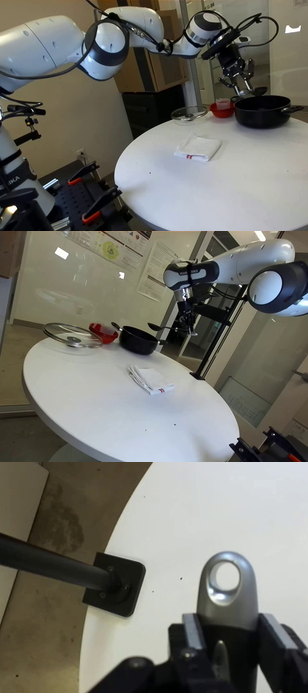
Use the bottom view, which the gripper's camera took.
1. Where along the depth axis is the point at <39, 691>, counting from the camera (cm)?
Somewhere near 143.0cm.
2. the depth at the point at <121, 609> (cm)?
The point at <121, 609> sits about 47.2cm away.
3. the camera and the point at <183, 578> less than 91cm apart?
Yes.
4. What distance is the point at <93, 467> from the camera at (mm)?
It's about 1542mm away.
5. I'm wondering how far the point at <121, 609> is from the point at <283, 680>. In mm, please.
Approximately 351mm.
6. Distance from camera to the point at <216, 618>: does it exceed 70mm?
Yes.
